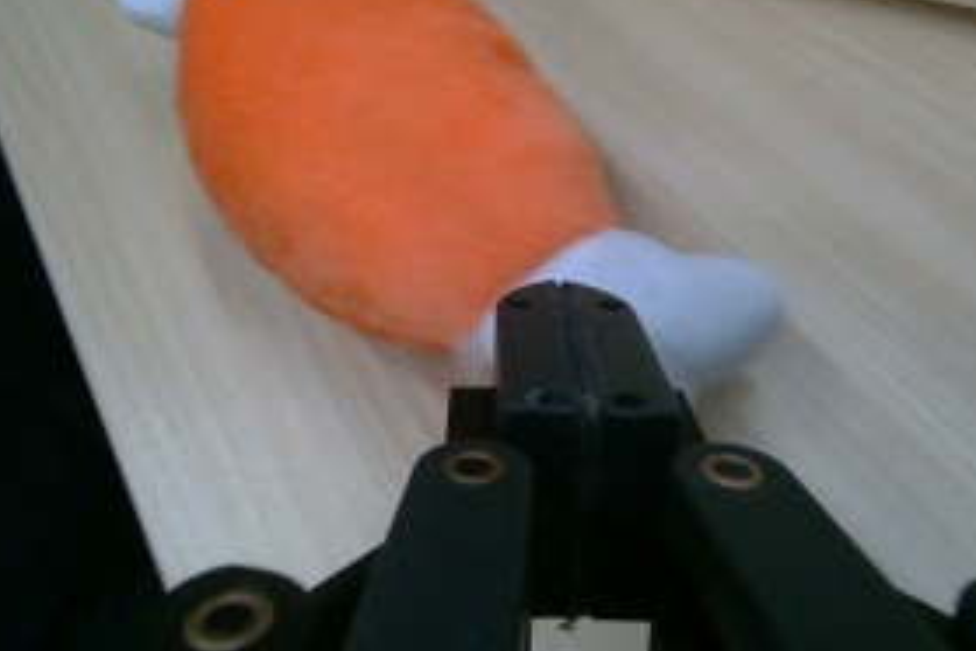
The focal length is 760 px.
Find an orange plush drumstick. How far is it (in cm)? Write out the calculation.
Location: (393, 152)
Endpoints: (312, 304), (532, 70)
Apparent size = √((532 - 312)² + (304 - 70)²) = 321 px
True size ≈ 6.3 cm
Depth = focal length · true size / apparent size = 760 · 6.3 / 321 = 14.9 cm
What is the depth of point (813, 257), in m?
0.164
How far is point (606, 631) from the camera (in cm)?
12.4
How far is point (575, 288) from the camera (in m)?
0.106
